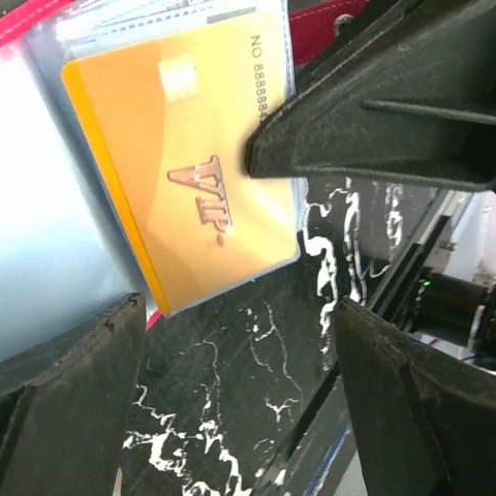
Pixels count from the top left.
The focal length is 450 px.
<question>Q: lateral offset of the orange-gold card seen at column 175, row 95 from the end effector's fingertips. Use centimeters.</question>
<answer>1.6 centimeters left</answer>
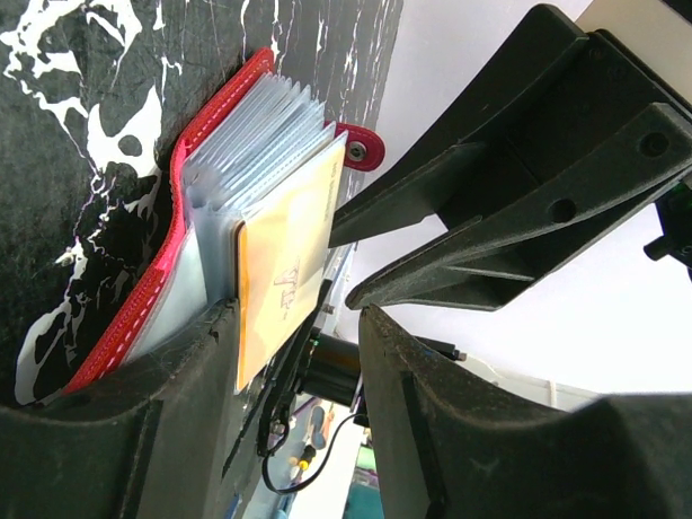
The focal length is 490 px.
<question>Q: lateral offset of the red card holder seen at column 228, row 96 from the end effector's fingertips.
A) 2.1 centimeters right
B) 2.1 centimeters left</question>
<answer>B) 2.1 centimeters left</answer>
